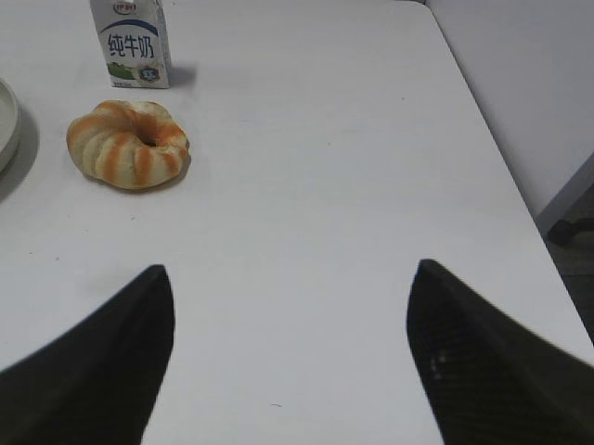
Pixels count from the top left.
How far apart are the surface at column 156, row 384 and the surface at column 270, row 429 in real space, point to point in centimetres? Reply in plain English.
Approximately 22.4 cm.
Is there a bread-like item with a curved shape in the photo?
Yes, there is.
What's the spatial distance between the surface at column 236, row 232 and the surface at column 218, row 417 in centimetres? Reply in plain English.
15.8 cm or so.
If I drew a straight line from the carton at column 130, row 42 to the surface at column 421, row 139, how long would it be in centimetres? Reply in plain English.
Around 32.7 cm, point to point.
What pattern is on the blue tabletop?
The tabletop is white, not blue.
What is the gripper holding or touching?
Nothing; it's empty.
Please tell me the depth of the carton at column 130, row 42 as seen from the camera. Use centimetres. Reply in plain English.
48.6 cm.
